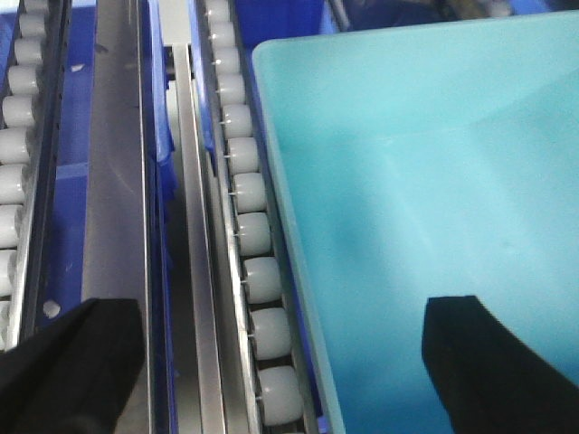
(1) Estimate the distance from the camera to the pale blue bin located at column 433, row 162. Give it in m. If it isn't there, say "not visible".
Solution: 0.340 m
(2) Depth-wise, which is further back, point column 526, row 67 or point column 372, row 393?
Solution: Point column 526, row 67
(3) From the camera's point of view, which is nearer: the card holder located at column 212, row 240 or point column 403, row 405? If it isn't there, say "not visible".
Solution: not visible
